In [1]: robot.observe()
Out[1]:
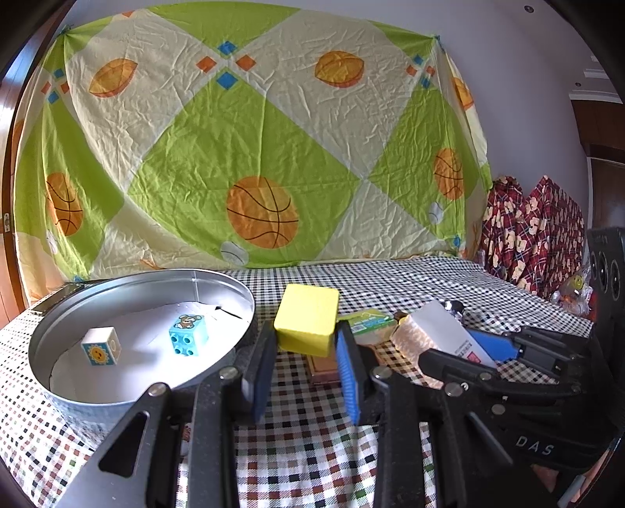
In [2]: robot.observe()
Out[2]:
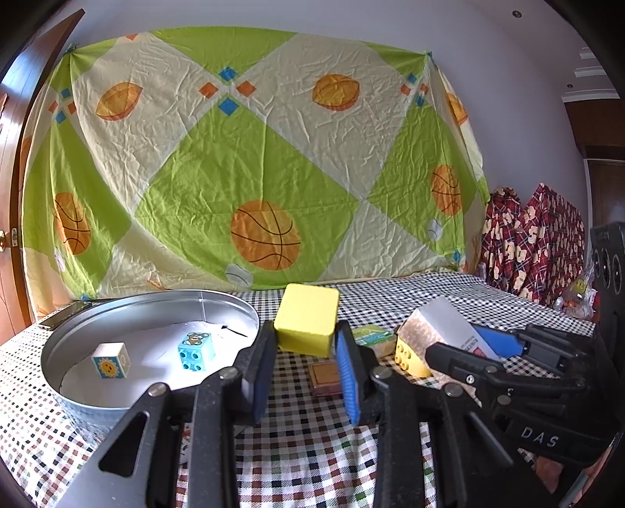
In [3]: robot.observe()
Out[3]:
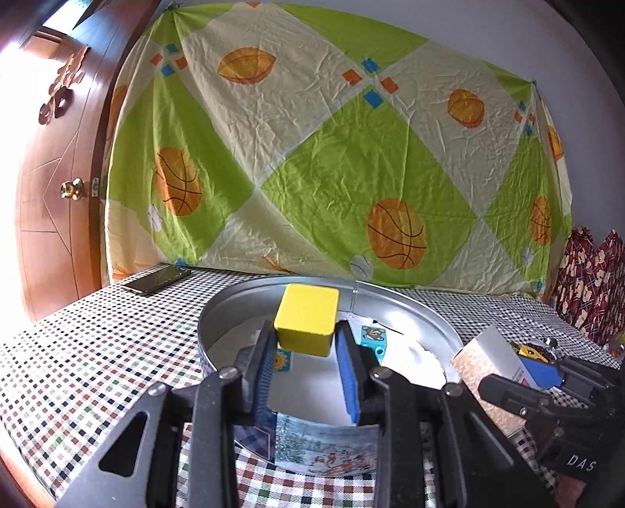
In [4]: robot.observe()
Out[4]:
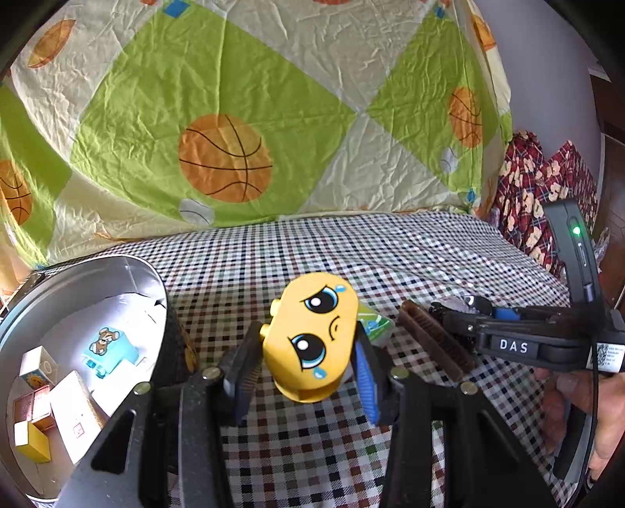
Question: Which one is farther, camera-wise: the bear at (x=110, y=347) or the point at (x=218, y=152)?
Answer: the point at (x=218, y=152)

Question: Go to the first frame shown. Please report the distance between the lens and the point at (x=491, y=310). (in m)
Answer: 0.324 meters

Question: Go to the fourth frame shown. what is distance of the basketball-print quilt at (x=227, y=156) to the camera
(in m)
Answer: 0.340 meters

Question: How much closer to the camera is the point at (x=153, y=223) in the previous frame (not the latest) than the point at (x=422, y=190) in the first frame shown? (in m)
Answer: 0.084 meters

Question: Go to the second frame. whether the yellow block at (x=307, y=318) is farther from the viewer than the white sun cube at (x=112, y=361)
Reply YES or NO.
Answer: NO

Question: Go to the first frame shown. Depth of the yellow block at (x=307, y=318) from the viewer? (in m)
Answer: 0.112 meters

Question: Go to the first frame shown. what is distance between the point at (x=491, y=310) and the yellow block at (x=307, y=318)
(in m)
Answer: 0.396 meters

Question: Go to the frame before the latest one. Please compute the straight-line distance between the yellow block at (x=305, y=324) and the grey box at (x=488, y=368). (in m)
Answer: 0.121 meters

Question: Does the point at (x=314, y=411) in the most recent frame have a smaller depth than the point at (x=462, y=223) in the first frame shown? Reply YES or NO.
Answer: YES

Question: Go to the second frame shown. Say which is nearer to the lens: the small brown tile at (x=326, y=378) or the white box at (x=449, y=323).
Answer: the white box

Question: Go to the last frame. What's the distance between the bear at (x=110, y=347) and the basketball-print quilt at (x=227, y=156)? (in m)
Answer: 0.319 meters

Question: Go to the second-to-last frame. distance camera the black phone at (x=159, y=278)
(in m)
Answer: 0.425 meters

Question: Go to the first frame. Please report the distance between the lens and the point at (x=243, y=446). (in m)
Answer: 0.134 meters

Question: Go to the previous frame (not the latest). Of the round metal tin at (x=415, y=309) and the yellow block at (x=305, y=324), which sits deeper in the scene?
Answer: the round metal tin

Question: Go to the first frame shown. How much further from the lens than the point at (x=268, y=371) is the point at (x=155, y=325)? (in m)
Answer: 0.182 meters

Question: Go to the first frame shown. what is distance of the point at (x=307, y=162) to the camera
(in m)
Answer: 0.483 meters

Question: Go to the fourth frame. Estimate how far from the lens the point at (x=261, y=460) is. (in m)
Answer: 0.113 meters

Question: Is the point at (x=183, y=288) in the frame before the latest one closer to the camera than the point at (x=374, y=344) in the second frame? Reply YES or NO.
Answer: NO

